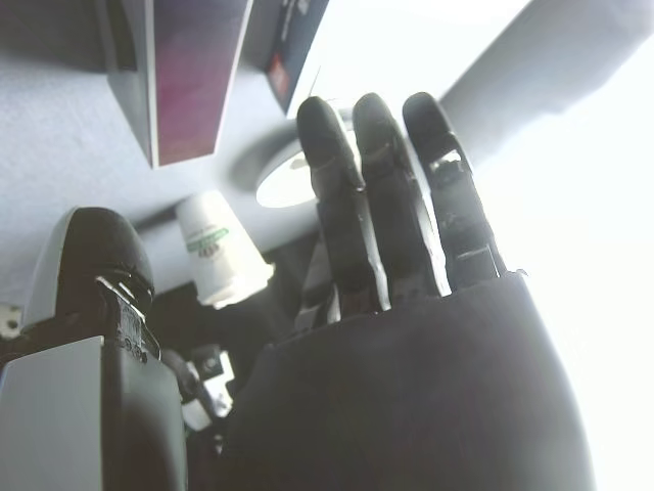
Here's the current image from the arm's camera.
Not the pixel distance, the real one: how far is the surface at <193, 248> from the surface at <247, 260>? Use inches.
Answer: 2.6 inches
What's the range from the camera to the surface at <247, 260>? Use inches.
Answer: 16.4 inches
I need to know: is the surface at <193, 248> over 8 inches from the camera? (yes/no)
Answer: Yes
